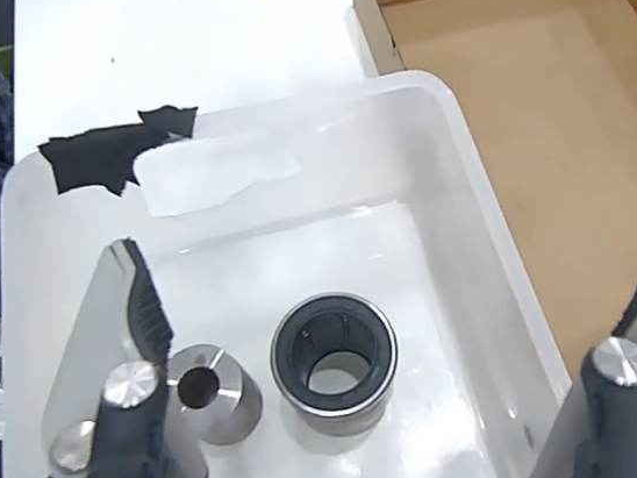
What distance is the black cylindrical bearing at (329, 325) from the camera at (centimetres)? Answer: Approx. 24.3 cm
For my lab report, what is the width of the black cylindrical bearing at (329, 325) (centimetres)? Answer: Approx. 5.1 cm
